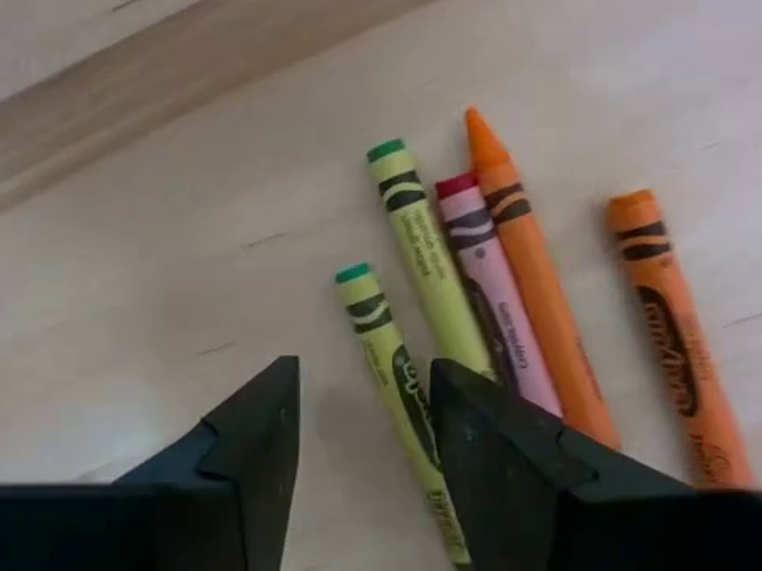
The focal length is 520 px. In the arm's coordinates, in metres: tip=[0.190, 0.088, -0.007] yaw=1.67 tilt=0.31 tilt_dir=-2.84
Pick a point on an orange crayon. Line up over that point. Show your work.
Orange crayon: pixel (702, 406)
Going straight down, the gripper lands at: (367, 377)
Offset right in the picture ~ 0.068 m
Offset up in the picture ~ -0.005 m
Picture right, in the arm's axes = (cos(yaw), sin(yaw)) = (cos(1.67), sin(1.67)) = (-0.099, 0.995)
Picture up, in the arm's axes = (-sin(yaw), cos(yaw)) = (-0.995, -0.099)
Move = offset right * picture right + offset up * picture up = 0.068 * (-0.099, 0.995) + (-0.005) * (-0.995, -0.099) = (-0.002, 0.068) m
Goal = tip + move = (0.190, 0.088) + (-0.002, 0.068) = (0.188, 0.156) m
Length of the move = sqrt((-0.002)**2 + 0.068**2) = 0.068 m
Already lined up (within 0.02 m)? 0.068 >= 0.02, so no
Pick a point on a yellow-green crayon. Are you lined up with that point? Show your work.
Yellow-green crayon: pixel (413, 219)
Going straight down, the gripper lands at: (367, 377)
Offset right in the picture ~ 0.009 m
Offset up in the picture ~ 0.034 m
Picture right, in the arm's axes = (cos(yaw), sin(yaw)) = (cos(1.67), sin(1.67)) = (-0.099, 0.995)
Picture up, in the arm's axes = (-sin(yaw), cos(yaw)) = (-0.995, -0.099)
Move = offset right * picture right + offset up * picture up = 0.009 * (-0.099, 0.995) + 0.034 * (-0.995, -0.099) = (-0.035, 0.006) m
Goal = tip + move = (0.190, 0.088) + (-0.035, 0.006) = (0.155, 0.094) m
Length of the move = sqrt((-0.035)**2 + 0.006**2) = 0.036 m
Lined up (within 0.02 m)? 0.036 >= 0.02, so no
